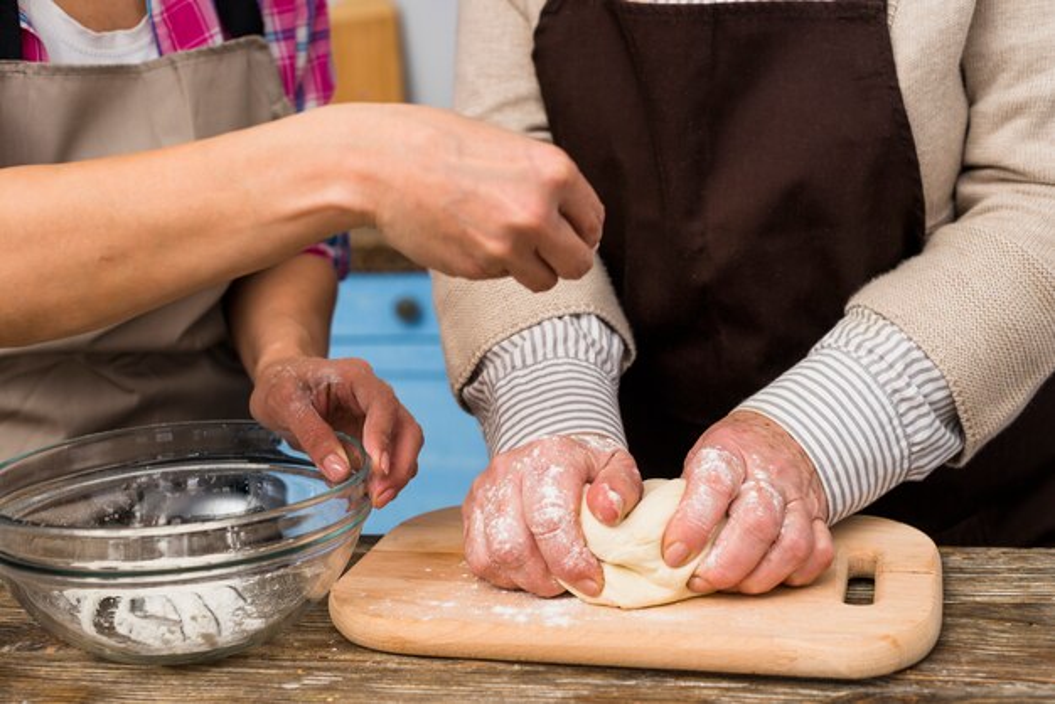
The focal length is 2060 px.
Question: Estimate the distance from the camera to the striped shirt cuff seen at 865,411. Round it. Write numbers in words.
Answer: one hundred sixteen centimetres

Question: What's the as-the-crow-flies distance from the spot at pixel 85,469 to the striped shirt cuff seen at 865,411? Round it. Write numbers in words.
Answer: forty-four centimetres

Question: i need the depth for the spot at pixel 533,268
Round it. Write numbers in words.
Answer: ninety-nine centimetres

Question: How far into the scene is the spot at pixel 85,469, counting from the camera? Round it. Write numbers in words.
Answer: one hundred fourteen centimetres

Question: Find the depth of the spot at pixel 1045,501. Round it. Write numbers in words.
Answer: one hundred thirty-three centimetres

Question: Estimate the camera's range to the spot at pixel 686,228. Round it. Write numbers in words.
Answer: one hundred twenty-nine centimetres

